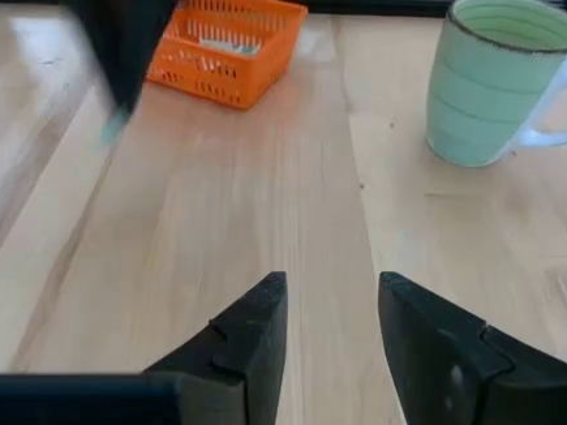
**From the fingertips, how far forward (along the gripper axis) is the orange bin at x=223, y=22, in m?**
0.373 metres forward.

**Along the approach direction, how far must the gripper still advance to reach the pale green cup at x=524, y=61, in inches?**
Around 6.7 inches to go.

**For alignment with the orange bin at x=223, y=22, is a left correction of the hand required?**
yes

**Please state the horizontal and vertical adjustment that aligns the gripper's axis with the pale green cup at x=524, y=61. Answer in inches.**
Go 5.1 inches right and 2.1 inches up.

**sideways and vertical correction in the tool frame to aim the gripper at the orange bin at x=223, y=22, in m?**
Move the gripper 0.079 metres left and 0.089 metres up.

